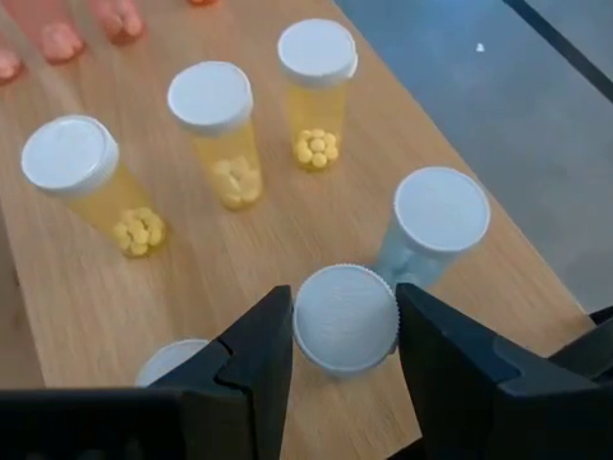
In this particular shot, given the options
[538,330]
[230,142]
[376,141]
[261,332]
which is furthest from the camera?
[376,141]

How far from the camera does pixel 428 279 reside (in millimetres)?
138

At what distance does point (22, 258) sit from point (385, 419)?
161mm

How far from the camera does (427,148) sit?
7.59 inches

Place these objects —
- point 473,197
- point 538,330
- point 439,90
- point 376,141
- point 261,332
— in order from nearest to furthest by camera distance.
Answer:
point 261,332
point 473,197
point 538,330
point 376,141
point 439,90

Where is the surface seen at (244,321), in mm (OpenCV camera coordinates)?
(-12, 18, 82)

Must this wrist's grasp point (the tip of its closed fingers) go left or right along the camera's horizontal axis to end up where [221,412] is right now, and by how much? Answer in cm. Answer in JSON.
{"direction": "left", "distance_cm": 2.1}

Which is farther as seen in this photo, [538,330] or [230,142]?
[538,330]

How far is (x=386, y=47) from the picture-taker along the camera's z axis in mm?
1581

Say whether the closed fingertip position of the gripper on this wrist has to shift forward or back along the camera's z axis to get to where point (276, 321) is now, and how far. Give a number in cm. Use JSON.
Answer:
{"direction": "back", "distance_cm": 2.6}

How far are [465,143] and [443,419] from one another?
1.454 meters

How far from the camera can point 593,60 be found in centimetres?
154.3

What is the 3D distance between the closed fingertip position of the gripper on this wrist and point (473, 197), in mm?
45

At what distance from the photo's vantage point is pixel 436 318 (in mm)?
82

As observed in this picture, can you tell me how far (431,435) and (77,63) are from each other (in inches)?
9.38

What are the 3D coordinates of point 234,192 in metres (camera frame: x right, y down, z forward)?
(-0.030, -0.016, 0.172)

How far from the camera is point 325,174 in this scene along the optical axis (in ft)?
0.615

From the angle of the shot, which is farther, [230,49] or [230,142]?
[230,49]

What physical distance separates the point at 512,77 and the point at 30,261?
1.706m

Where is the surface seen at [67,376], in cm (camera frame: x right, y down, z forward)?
(-9.1, 5.5, 15.5)

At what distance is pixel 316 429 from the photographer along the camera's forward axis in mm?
146

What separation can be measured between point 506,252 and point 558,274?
1.231 meters

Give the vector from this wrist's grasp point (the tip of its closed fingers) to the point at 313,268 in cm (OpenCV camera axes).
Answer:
(-0.9, -0.3, 6.0)

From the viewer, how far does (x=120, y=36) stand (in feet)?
0.721

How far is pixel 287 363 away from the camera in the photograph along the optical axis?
90 mm

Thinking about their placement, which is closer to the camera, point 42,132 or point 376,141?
point 42,132

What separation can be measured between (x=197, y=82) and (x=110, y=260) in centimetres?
8.7
